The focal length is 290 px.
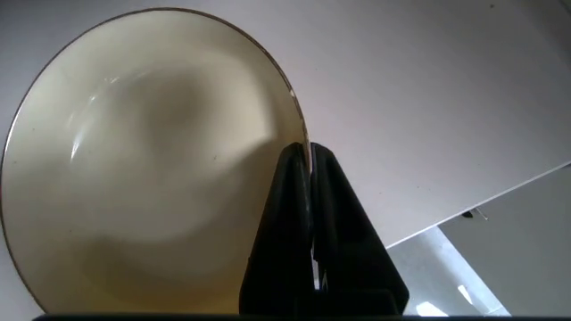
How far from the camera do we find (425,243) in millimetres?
514

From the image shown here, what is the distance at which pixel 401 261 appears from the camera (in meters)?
0.517

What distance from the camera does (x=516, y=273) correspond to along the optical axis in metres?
0.338

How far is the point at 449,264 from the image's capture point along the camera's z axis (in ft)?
1.651

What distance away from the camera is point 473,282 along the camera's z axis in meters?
0.497

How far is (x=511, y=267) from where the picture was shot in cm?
33.7
